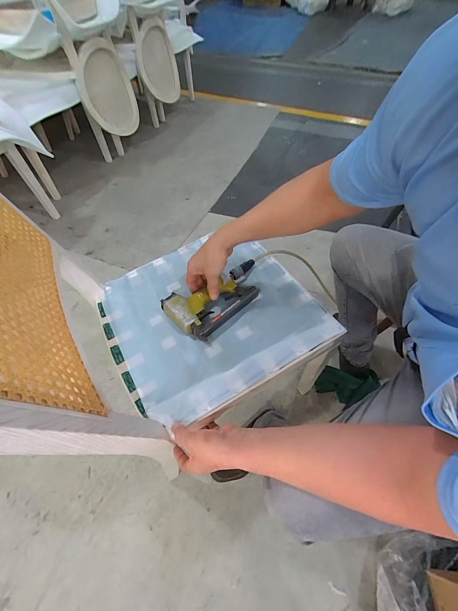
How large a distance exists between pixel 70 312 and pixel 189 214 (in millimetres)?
793

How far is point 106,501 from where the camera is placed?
2.514 feet

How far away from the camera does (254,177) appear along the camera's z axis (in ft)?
5.426

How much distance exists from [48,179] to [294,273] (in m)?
1.534

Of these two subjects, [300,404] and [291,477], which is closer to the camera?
[291,477]

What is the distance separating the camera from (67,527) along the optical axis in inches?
28.85

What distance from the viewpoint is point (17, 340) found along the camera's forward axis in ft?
0.887

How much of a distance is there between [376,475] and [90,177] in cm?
203.7

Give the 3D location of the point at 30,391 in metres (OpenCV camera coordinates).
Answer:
(-0.178, 0.076, 0.237)

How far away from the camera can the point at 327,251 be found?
1250 mm

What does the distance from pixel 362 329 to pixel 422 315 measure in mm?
521

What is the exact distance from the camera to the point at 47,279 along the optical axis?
0.425 metres

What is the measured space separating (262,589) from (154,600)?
26.7 cm

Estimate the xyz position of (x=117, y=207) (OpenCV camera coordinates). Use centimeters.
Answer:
(-65.0, -56.8, 154.2)

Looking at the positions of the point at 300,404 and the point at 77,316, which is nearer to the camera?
the point at 300,404

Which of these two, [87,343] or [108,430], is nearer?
[108,430]

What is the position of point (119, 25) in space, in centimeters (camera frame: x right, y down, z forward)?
(-62.2, -159.3, 150.8)

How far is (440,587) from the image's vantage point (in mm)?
570

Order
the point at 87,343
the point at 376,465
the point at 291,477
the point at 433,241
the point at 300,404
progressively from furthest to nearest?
the point at 87,343 → the point at 300,404 → the point at 291,477 → the point at 376,465 → the point at 433,241

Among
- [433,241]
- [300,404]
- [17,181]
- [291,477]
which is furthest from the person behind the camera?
[17,181]

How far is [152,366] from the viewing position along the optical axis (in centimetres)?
56.0

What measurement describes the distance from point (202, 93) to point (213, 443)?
268.2 centimetres

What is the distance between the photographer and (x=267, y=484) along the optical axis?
16.38 inches
